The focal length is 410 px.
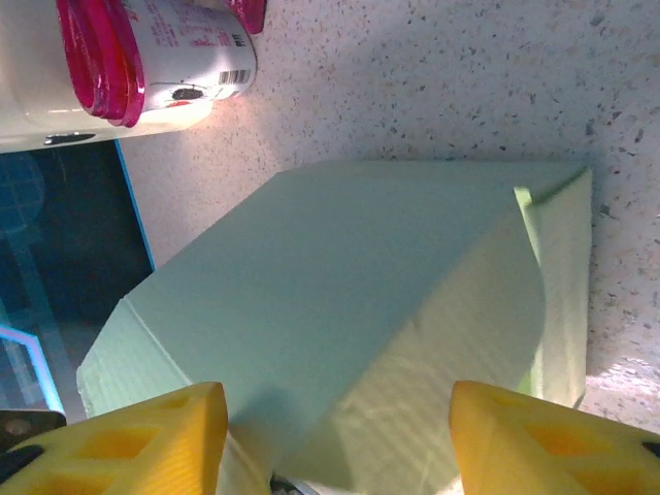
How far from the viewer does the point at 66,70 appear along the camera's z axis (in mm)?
297

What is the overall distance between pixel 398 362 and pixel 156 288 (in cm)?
12.4

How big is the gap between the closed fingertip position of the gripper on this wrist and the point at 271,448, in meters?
0.019

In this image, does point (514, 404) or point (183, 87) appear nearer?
point (514, 404)

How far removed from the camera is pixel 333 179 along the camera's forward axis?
0.200m

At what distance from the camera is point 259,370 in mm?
116

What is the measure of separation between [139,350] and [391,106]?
0.172m

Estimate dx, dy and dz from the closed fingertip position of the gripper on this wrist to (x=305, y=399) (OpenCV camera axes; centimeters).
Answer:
(-0.8, 0.3, 0.9)

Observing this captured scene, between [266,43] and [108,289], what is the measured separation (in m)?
0.620

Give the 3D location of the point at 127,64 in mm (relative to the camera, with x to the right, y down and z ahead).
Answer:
(-121, -111, 238)

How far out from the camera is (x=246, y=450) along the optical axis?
97 millimetres

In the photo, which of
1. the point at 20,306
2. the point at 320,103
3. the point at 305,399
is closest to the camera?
the point at 305,399

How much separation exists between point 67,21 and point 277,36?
13.9cm

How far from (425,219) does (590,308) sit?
88 millimetres

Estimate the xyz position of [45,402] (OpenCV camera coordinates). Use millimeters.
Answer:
(-488, 258, 682)

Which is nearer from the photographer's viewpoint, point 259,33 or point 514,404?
point 514,404

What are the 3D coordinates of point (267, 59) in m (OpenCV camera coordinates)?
(-0.047, -0.142, 0.296)

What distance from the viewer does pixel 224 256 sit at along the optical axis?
7.13 inches

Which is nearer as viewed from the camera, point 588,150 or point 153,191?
point 588,150

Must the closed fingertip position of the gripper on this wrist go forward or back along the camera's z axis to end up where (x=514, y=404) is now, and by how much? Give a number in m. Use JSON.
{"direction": "back", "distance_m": 0.017}

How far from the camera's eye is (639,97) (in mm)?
137

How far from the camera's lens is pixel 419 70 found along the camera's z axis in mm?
201

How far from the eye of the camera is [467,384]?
0.086m

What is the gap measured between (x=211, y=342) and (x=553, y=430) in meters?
0.102

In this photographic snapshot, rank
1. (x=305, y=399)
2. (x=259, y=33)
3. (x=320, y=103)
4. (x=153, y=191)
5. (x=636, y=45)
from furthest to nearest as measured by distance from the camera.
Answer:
(x=153, y=191) > (x=259, y=33) > (x=320, y=103) > (x=636, y=45) > (x=305, y=399)

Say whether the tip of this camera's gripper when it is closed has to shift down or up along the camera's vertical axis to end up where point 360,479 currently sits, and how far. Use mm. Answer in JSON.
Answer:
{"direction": "down", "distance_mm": 21}

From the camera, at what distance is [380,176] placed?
183mm
